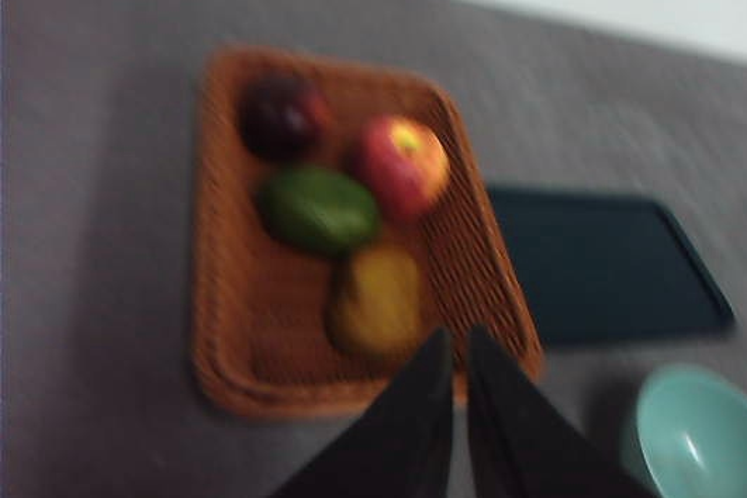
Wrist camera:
Q: How should I move — left/right, up/down — so the gripper aims at the woven wicker basket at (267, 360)?
A: left 113 mm, down 152 mm
Q: How far is the green fruit at (314, 208) in front of your fingers, counting only the direction they point?
A: approximately 270 mm
Q: Work out how far the gripper fingertips are from the dark red fruit at (283, 113).
A: approximately 357 mm
Q: Please estimate the fingertips' distance from the red-and-yellow apple at (401, 156).
A: approximately 327 mm
Q: Do I correct left or right to get aligned with the green fruit at (314, 208)?
A: left
Q: Along the approach vector, what's the offset from the TCP to the woven wicker basket?
A: approximately 210 mm
